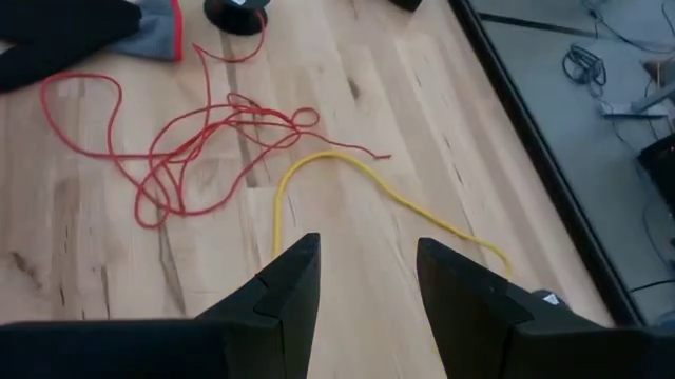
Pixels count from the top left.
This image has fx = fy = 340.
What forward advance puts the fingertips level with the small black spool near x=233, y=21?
Approx. 12.0 inches.
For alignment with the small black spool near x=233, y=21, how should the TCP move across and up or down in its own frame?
Move the gripper 4.9 inches to the left and 3.9 inches up.
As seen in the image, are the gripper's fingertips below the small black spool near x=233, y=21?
Yes.
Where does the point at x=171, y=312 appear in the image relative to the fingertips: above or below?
In the image, the point at x=171, y=312 is below the fingertips.
